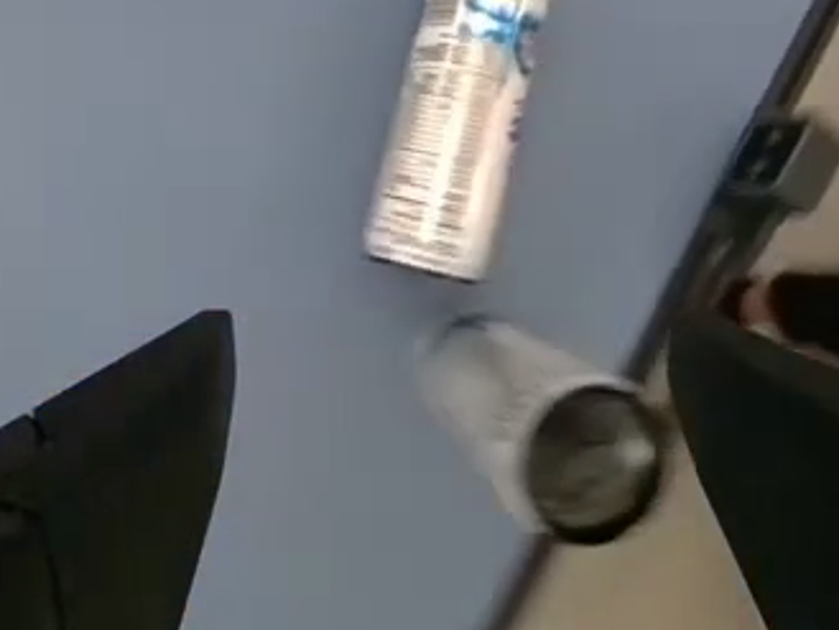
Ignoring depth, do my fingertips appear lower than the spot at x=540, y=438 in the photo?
No.
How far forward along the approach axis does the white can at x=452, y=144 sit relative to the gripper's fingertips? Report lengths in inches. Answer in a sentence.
For the fingertips to be even with the white can at x=452, y=144, the arm must advance 9.7 inches.
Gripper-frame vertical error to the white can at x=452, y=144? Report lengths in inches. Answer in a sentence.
The gripper's vertical error to the white can at x=452, y=144, expressed in its own frame, is 1.6 inches down.
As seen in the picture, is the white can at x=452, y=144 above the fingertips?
Yes.
